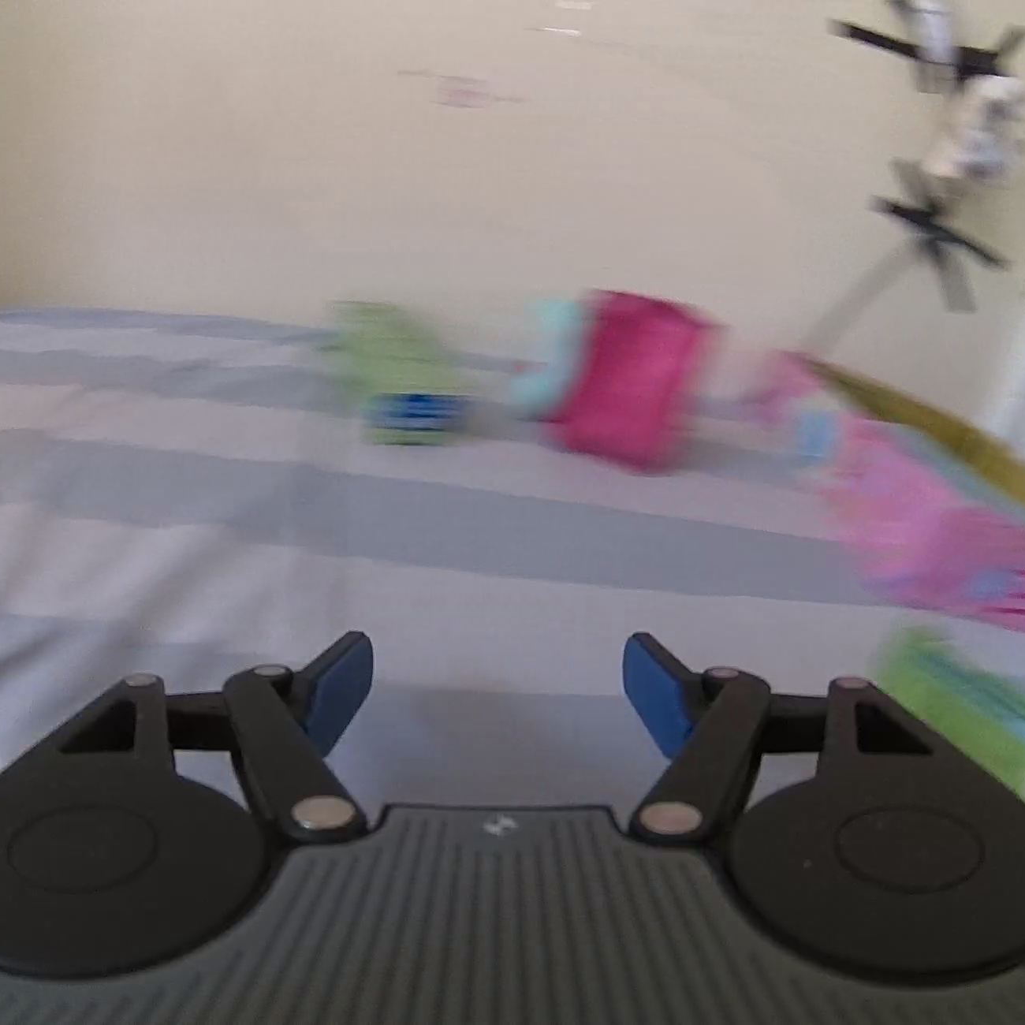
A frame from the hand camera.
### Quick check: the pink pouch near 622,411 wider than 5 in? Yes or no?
no

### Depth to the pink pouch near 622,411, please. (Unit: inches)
12.3 in

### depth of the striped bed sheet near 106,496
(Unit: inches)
8.3 in

